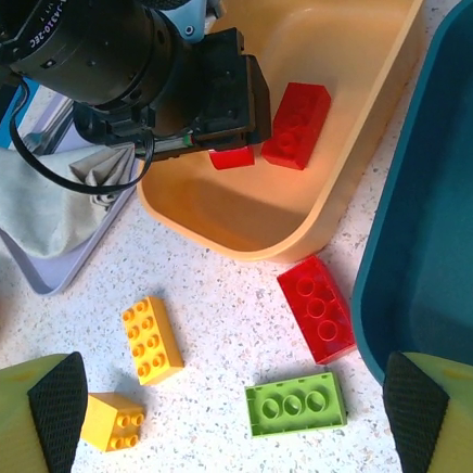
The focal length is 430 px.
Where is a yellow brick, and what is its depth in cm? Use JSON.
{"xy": [155, 353], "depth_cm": 33.2}
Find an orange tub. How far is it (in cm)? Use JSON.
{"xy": [331, 20], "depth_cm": 36.1}
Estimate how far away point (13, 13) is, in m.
0.150
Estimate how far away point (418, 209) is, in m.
0.264
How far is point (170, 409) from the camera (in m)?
0.332
